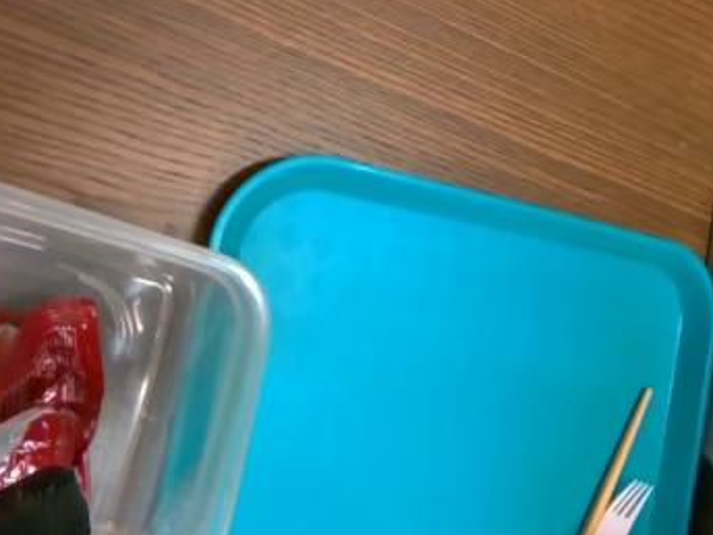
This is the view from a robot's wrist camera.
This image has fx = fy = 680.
Along the camera's viewing axis, pixel [216, 90] is 29.1 centimetres out.
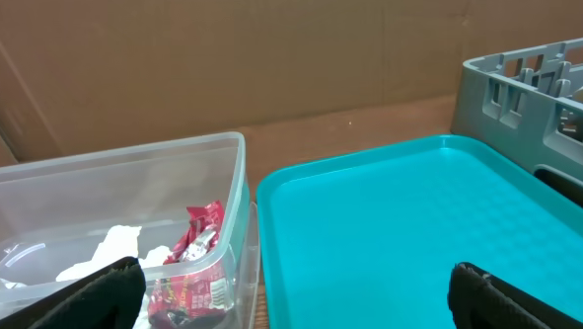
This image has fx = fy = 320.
Along the camera's viewing axis, pixel [443, 198] is 35.6 centimetres out.
